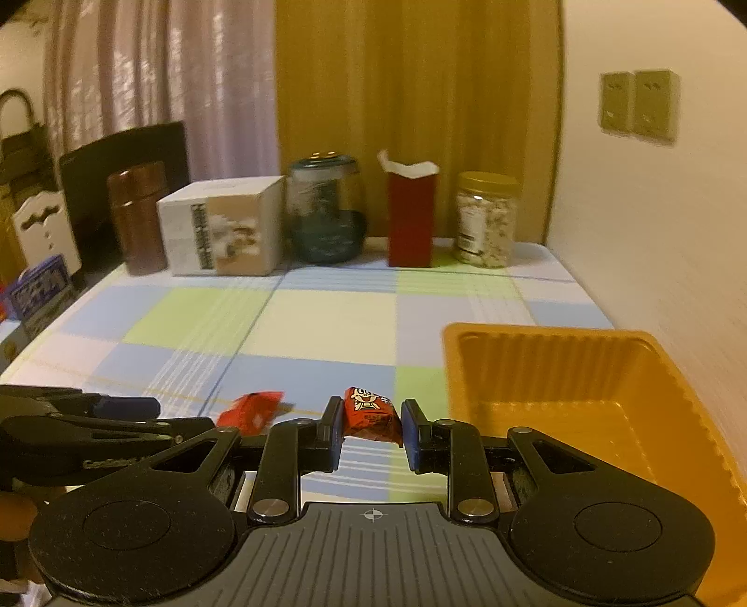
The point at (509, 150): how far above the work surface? approx. 7.1 inches
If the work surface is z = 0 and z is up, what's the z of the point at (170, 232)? approx. 3.3 inches
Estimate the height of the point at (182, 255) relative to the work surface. approx. 1.6 inches
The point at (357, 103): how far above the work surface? approx. 9.9 inches
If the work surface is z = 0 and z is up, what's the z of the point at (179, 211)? approx. 4.5 inches
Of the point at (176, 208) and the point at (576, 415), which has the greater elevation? the point at (176, 208)
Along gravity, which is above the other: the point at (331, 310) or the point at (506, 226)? the point at (506, 226)
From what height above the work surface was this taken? approx. 8.8 inches
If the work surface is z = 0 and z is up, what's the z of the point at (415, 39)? approx. 14.7 inches
